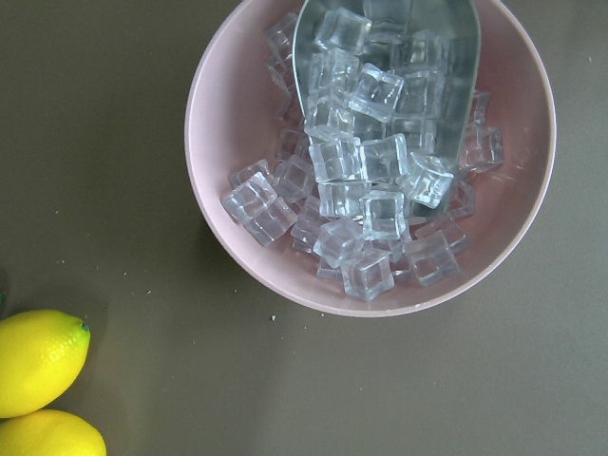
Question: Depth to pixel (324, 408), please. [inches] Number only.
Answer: 12.9

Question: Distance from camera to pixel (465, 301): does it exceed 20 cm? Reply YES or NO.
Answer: YES.

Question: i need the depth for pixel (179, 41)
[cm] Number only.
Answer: 34.7

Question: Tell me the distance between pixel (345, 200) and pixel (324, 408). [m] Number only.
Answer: 0.170

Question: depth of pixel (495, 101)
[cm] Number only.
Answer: 27.0

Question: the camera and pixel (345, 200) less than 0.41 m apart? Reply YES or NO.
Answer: YES.

